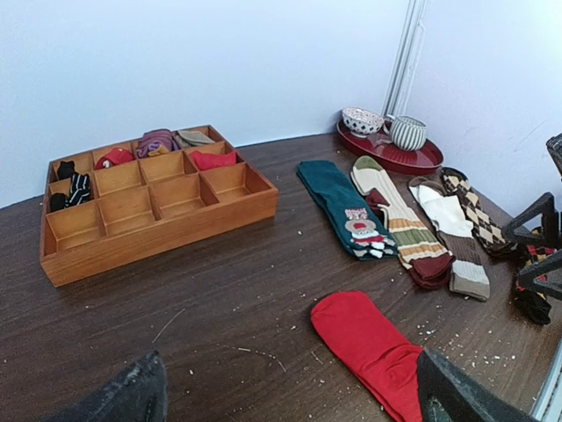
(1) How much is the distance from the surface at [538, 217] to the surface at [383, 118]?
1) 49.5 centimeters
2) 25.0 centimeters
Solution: 1
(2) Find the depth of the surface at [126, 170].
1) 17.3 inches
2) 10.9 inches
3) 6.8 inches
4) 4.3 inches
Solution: 1
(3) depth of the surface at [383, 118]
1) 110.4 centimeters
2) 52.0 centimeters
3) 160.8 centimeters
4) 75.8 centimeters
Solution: 4
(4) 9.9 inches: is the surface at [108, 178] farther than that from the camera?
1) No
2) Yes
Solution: 2
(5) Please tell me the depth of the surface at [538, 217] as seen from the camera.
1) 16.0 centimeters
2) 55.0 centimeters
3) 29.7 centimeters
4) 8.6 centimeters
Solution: 2
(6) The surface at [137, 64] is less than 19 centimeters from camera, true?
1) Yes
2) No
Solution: 2
